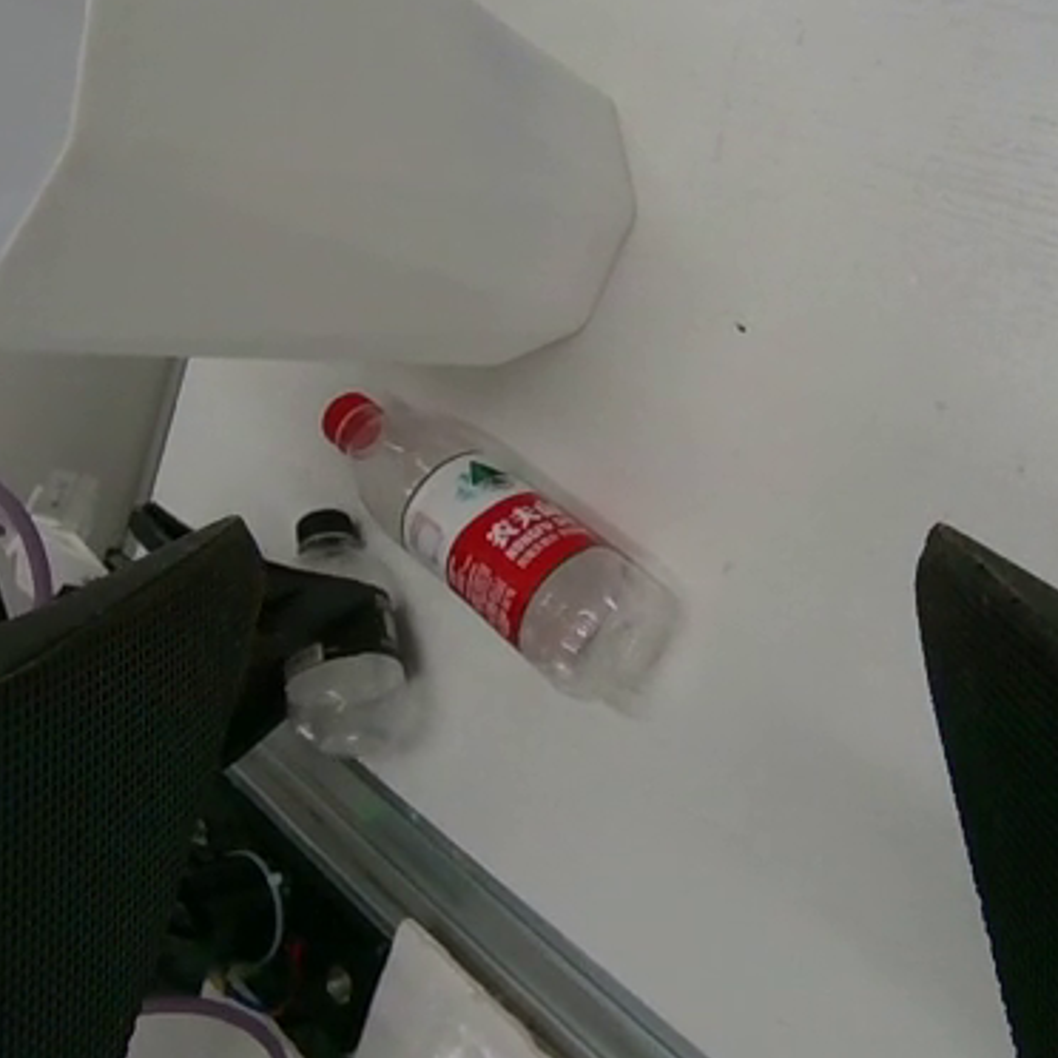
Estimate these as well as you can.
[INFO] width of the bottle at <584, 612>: 6.1 cm
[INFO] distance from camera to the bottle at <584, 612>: 48.4 cm
